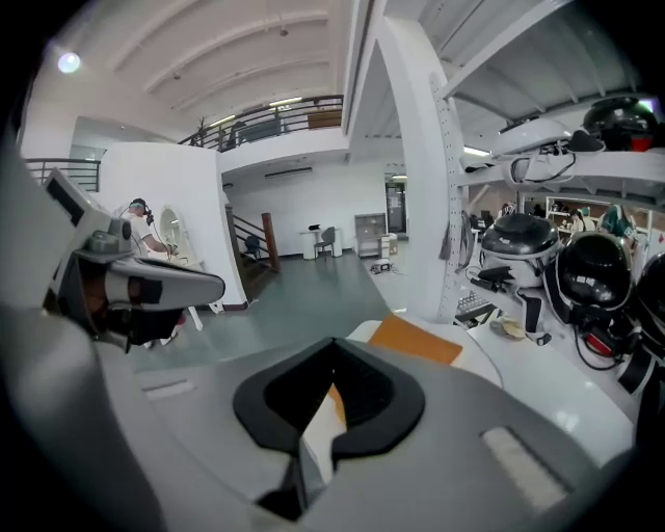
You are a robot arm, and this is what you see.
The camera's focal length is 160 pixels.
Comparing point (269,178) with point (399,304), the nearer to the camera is point (399,304).
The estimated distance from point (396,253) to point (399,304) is 2.54 m.
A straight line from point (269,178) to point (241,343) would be 3.73 m long.
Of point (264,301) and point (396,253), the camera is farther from point (396,253).
